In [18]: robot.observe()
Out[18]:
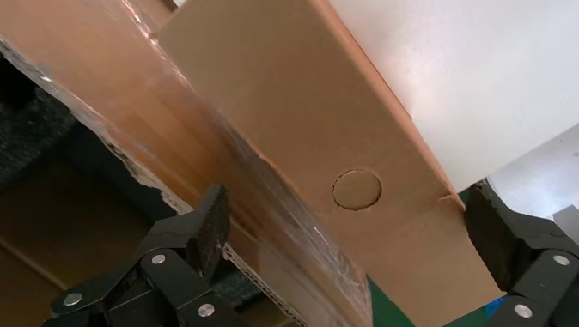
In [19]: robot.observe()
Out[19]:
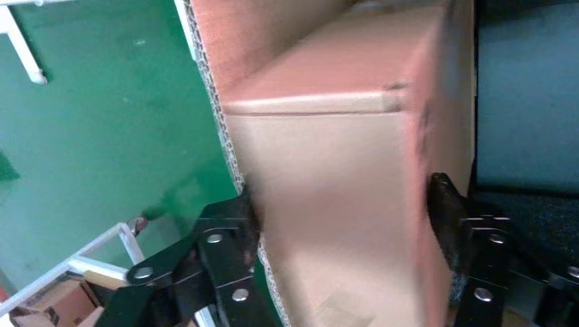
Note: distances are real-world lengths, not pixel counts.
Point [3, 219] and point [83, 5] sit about 227.2 centimetres from each other.
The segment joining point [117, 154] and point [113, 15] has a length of 63.7 centimetres.
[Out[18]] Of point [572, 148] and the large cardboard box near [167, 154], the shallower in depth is the large cardboard box near [167, 154].
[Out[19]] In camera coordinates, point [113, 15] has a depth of 126.5 centimetres.
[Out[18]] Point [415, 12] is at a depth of 33.6 centimetres.
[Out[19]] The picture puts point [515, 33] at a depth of 29.4 centimetres.
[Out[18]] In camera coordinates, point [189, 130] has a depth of 24.2 centimetres.
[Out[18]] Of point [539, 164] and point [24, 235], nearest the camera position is point [24, 235].
